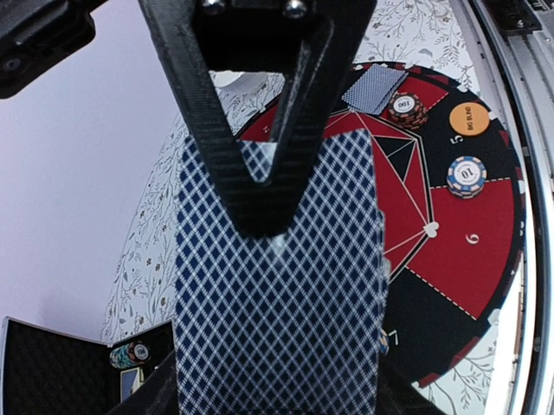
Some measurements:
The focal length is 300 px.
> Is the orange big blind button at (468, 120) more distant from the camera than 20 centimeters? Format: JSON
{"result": true}
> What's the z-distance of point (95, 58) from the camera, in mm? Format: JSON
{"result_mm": 570}
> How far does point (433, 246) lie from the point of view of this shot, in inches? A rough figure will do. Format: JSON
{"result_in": 10}
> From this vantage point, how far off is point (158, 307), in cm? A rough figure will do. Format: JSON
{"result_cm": 46}
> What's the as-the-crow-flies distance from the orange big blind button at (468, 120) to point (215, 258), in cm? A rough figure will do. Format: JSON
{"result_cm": 33}
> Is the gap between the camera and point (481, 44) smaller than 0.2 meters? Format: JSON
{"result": false}
